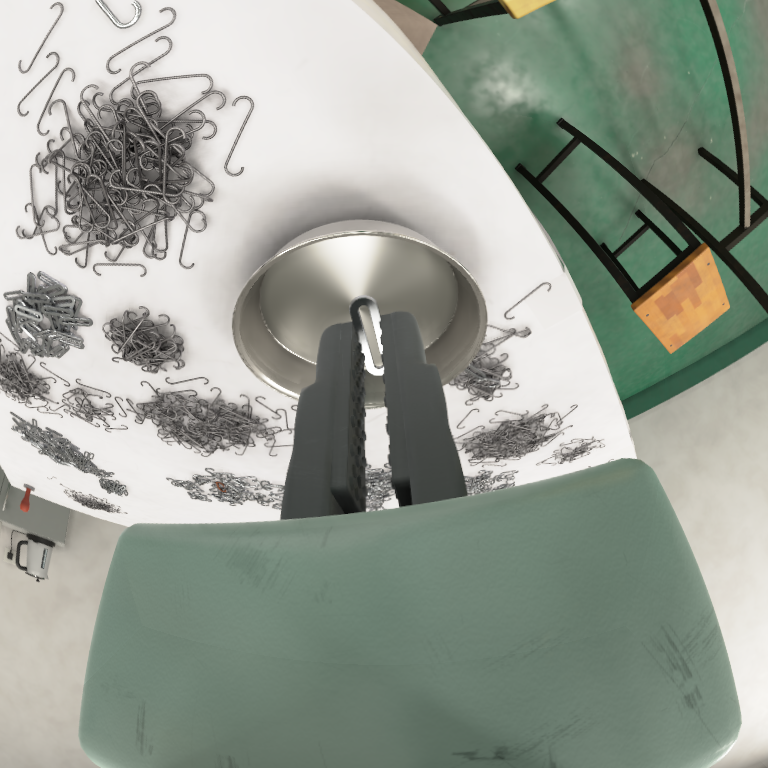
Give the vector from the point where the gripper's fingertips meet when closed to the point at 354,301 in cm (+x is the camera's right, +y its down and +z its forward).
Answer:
(-0.4, 0.5, -2.7)

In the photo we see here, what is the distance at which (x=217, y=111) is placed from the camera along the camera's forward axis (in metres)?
0.121

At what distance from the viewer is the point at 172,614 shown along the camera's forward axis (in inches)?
1.37

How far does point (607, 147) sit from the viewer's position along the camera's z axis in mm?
728

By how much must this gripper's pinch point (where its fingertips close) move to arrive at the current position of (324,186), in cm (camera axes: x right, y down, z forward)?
(-2.6, -7.2, 3.3)

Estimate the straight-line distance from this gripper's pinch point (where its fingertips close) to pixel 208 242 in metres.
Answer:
0.123

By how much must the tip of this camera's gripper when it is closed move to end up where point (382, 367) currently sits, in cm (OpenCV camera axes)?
(0.4, 2.4, -1.0)

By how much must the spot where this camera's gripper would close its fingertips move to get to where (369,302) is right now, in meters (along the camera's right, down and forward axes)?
(0.001, 0.006, -0.027)

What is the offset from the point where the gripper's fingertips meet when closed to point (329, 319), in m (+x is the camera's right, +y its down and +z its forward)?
(-0.031, -0.012, 0.098)

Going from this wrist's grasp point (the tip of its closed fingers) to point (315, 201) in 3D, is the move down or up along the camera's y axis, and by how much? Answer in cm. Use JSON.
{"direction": "up", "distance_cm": 6.7}

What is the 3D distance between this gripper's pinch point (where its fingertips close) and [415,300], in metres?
0.096

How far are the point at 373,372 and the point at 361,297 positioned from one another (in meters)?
0.029

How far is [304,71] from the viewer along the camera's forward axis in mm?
112

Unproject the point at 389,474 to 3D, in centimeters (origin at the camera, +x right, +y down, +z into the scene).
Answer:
(0.8, 12.9, 49.9)

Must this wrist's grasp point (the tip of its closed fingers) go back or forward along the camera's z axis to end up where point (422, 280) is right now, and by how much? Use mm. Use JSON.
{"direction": "forward", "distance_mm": 77}

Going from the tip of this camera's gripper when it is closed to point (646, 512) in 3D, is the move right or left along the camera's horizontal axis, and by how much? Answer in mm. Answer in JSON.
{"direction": "right", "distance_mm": 37}

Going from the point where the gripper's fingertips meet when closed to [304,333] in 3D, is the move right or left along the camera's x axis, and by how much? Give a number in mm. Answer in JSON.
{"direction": "left", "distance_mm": 49}

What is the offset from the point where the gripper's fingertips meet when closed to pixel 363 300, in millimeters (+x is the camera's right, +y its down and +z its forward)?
(-1, 5, -27)
